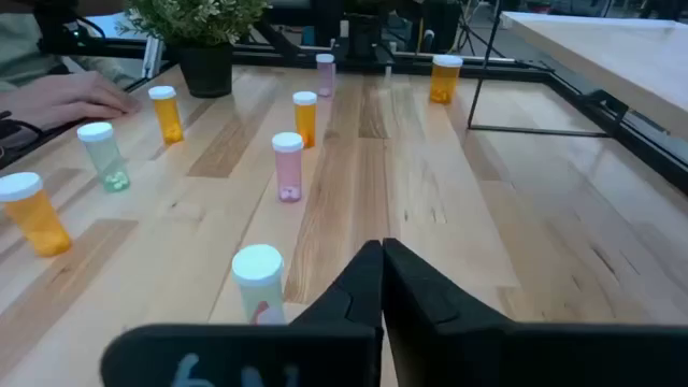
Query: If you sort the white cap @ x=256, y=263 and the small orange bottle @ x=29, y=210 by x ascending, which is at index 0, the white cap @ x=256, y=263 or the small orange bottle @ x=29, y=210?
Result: The small orange bottle
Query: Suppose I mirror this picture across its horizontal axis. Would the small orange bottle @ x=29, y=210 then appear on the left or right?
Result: Left
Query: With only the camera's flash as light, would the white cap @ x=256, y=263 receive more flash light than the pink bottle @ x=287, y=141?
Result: Yes
